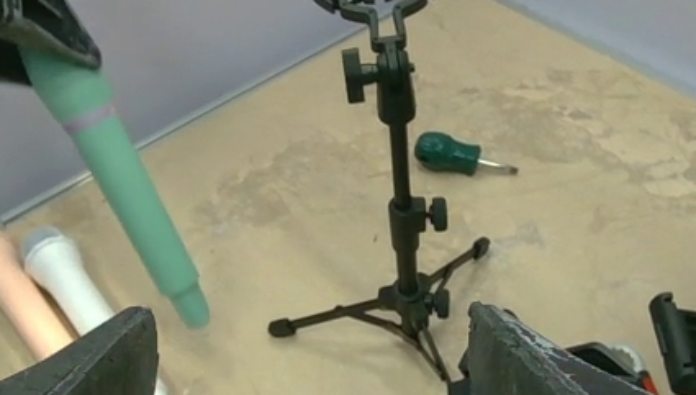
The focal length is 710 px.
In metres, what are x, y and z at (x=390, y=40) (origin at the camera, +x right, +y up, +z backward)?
(0.021, 0.081, -0.374)

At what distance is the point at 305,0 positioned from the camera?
2.865 ft

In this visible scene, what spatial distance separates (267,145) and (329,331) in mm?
245

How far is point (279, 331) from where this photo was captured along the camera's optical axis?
1.867 feet

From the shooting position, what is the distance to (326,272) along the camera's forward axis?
24.24 inches

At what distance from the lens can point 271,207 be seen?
2.227 feet

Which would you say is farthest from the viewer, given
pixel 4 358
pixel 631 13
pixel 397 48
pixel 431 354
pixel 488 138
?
pixel 631 13

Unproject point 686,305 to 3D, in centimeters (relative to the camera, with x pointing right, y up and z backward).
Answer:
(26.1, -8.4, -55.7)

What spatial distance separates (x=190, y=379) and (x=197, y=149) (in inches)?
10.89

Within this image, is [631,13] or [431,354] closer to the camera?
[431,354]

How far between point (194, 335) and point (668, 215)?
1.371 feet

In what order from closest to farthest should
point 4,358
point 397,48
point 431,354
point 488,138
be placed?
point 397,48
point 431,354
point 4,358
point 488,138

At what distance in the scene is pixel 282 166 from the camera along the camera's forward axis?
0.72 m

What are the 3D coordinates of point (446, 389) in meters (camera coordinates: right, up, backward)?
(0.073, -0.143, -0.527)

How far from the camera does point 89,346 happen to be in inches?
4.56

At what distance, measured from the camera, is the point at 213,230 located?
0.67 metres

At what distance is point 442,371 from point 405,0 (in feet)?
0.91

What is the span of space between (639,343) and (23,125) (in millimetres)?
618

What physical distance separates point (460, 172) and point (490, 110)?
9.9 cm

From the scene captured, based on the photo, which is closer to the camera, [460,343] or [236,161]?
[460,343]

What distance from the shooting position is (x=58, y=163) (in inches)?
30.60

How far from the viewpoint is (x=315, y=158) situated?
2.364 feet

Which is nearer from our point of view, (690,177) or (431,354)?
(431,354)
